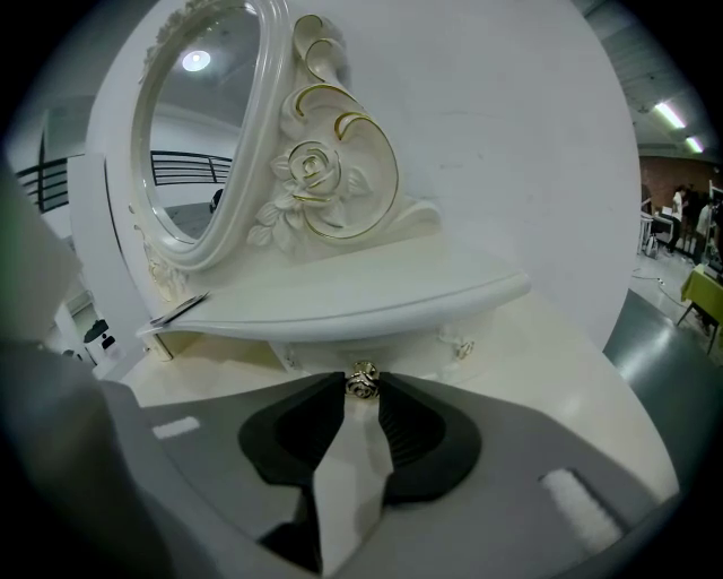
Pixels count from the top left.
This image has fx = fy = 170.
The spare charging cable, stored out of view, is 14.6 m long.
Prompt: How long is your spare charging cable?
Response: 14.6 m

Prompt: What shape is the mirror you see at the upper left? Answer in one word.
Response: Oval

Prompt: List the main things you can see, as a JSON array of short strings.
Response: ["mirror", "carved rose decoration", "white shelf", "thin dark pen-like object", "ornate drawer knob", "black gripper fingers", "ceiling lights", "black railing", "green-covered table"]

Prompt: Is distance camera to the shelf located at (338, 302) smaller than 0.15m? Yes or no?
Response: Yes.

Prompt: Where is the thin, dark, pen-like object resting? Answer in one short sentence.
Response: It is on the left end of the white shelf.

